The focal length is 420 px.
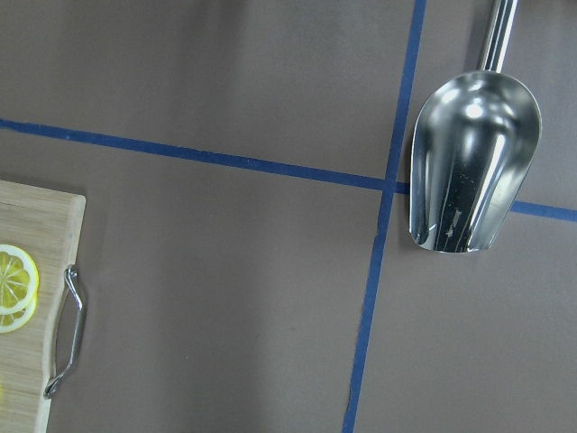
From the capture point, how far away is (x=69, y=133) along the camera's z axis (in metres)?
0.37

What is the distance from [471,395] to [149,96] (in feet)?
1.26

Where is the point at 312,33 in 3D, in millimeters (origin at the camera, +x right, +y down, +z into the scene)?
(20, -157, 362)

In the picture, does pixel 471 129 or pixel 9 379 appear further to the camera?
pixel 9 379

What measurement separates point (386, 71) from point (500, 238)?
0.576ft

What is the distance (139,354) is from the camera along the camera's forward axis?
36.8cm

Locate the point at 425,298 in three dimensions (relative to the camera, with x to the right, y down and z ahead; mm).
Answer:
(119, 72, 363)

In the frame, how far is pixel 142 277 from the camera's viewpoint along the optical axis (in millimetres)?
368

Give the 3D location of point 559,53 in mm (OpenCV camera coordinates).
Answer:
(231, -139, 356)

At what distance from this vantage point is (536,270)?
1.185 feet

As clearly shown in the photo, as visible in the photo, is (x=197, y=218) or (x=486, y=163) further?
(x=197, y=218)

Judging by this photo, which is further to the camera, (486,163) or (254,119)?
(254,119)

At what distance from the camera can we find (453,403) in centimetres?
36.4

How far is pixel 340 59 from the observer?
0.36 m

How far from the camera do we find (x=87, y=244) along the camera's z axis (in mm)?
368

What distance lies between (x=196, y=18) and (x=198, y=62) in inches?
1.52

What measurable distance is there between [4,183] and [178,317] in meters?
0.19

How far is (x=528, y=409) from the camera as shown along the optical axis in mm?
363

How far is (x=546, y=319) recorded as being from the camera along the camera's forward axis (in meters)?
0.36

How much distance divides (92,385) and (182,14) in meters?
0.34

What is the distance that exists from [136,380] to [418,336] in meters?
0.25
